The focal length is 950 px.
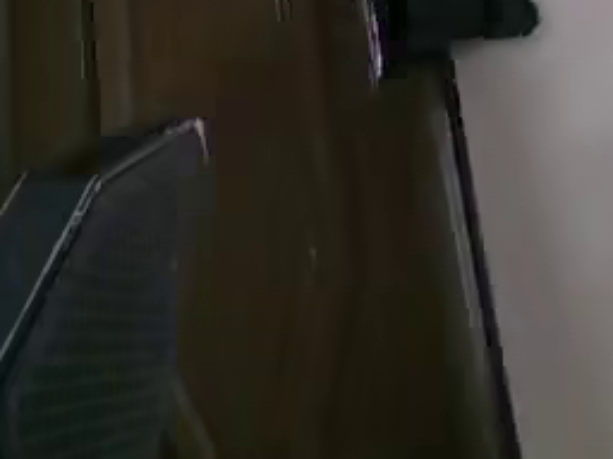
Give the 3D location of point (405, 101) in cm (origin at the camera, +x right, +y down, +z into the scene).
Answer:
(1.7, -2.2, 16.2)

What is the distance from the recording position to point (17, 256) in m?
0.070

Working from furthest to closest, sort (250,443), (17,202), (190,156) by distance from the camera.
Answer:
(250,443) > (190,156) > (17,202)

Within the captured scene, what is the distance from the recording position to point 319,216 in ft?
0.514

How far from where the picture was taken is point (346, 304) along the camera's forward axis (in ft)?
0.508

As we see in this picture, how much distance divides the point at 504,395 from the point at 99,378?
9.3 cm

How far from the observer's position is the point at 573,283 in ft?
0.520

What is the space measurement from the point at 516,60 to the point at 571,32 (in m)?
0.013

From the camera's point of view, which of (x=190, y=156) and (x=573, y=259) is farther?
(x=573, y=259)

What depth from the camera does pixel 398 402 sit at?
0.152 metres

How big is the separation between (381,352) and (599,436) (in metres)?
0.038

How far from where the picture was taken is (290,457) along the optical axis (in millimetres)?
151

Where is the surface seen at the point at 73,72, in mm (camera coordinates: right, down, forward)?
(-39, -27, 162)

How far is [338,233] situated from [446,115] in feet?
0.093

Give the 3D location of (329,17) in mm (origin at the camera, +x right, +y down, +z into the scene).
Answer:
(4, -38, 165)

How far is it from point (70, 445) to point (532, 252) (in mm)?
105

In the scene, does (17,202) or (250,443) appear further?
(250,443)

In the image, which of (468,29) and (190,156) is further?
(468,29)

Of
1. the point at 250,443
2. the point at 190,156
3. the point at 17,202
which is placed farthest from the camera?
the point at 250,443

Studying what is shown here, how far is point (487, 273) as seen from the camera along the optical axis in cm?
15.8

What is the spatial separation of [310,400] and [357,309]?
0.016 m

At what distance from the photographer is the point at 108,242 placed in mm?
77

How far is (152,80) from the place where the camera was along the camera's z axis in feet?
0.527
